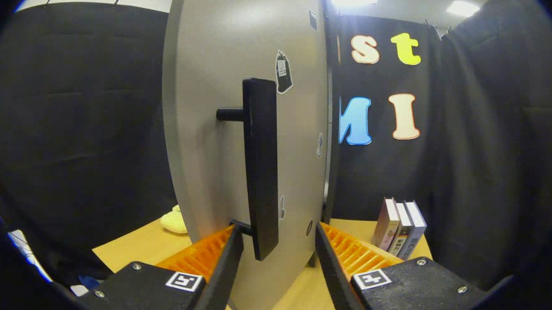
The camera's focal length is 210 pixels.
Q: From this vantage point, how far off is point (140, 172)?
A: 0.96 metres
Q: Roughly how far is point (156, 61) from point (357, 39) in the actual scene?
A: 1.17 metres
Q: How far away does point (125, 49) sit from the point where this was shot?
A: 0.74 metres
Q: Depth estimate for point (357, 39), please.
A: 0.93 metres
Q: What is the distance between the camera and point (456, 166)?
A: 0.69 metres
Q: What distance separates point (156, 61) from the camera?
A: 0.94 metres
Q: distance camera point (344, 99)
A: 1.01 metres
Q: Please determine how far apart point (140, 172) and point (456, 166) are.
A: 1.59 metres
